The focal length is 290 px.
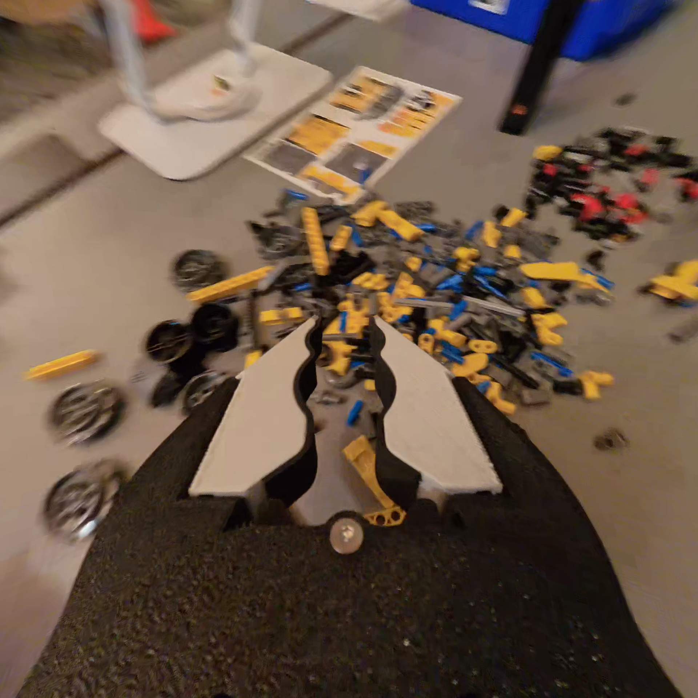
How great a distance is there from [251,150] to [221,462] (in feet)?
1.08

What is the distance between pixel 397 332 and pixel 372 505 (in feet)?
0.33

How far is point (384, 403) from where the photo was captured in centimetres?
11.6

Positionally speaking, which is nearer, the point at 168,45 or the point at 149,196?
the point at 149,196

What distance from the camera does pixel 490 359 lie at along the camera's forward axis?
0.18 meters

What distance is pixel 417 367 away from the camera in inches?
3.93

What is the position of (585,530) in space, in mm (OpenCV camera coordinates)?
(46, 35, 57)

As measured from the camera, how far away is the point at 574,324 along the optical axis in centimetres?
19.5

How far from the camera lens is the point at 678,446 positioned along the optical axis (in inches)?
6.35

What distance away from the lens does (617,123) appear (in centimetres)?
27.1

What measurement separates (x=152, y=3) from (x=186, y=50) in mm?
3247

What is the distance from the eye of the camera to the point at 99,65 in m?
1.95

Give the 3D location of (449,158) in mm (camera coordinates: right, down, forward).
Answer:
(93, -175, 269)

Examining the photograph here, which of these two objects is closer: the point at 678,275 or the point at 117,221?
the point at 678,275

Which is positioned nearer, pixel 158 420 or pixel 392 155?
pixel 158 420

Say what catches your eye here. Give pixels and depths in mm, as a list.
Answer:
- instruction sheet (355,128): 297 mm
- blue bin (598,28): 286 mm

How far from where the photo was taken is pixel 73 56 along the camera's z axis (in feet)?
6.65

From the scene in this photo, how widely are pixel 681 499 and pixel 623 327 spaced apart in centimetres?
10.0
